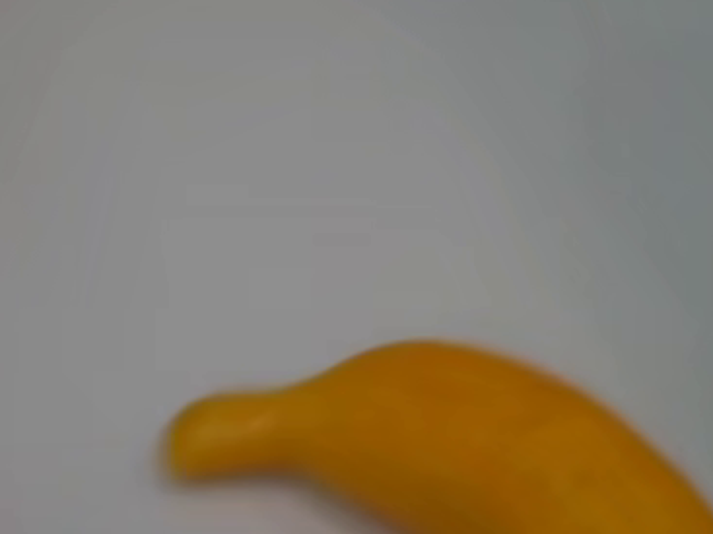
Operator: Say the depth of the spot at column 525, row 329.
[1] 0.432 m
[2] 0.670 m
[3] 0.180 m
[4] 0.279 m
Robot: 4
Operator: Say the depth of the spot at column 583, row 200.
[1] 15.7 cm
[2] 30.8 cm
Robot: 2
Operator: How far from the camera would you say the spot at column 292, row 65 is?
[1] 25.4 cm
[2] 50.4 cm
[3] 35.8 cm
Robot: 3
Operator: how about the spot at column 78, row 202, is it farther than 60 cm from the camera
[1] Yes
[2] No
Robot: 2
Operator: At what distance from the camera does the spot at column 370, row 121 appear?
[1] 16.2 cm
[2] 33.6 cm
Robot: 2
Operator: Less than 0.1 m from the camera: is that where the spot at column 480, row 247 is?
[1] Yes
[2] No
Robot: 2
